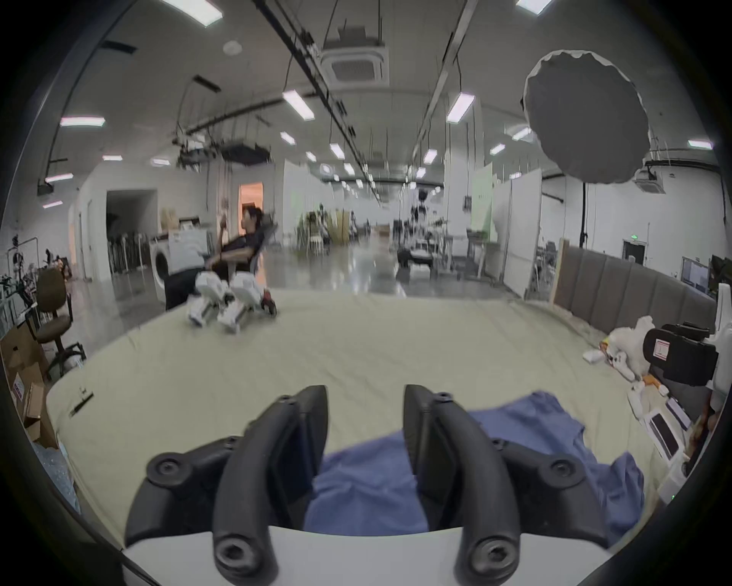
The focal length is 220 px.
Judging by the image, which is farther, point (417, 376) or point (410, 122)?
point (410, 122)

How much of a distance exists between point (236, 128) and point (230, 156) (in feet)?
3.368

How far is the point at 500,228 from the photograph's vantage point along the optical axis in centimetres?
324.1

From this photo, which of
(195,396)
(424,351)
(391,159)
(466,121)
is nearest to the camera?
(195,396)

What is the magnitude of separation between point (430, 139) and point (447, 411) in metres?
7.702

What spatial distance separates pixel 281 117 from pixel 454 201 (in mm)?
5824

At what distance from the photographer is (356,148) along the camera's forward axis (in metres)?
6.616

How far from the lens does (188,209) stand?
505.9 cm

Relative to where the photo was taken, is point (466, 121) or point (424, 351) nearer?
point (424, 351)

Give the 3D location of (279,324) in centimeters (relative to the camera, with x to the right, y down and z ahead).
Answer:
(-30.0, 10.5, 70.4)

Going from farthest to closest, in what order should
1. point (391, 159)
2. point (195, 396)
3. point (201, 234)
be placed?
point (391, 159) > point (201, 234) > point (195, 396)

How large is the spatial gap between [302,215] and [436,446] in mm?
7405

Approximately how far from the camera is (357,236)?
22.838ft

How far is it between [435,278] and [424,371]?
331.2cm

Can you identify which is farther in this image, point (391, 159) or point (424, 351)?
point (391, 159)

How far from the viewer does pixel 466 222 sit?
205.85 inches

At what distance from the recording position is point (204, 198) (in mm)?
5515

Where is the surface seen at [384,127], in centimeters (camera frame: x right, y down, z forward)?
(58.6, -555.8, 584.5)

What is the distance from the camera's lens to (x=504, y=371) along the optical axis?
47.3 cm

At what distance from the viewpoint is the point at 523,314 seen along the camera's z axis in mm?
838

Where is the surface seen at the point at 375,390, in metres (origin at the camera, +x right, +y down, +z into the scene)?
(0.018, 0.206, 0.429)

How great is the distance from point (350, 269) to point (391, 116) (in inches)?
212.33

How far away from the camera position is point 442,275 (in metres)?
3.792
